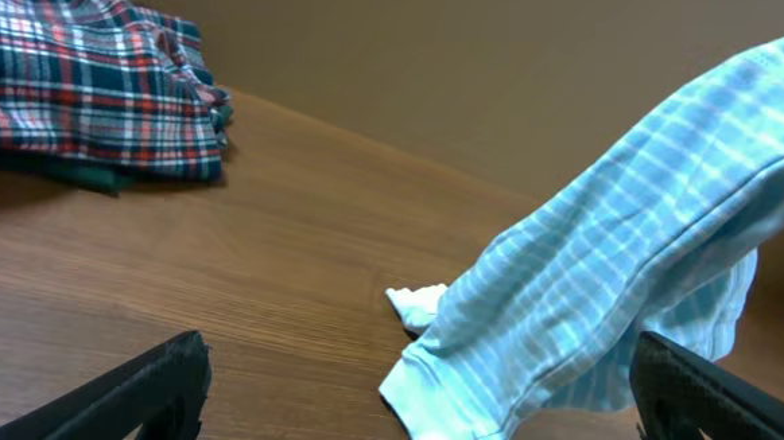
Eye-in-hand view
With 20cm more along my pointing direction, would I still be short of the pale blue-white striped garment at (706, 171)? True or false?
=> false
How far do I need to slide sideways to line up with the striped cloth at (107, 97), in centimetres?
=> Just about 22.7cm to the left.
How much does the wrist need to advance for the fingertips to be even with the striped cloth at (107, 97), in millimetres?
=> Approximately 240mm.
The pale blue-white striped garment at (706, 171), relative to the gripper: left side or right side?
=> Right, no doubt.
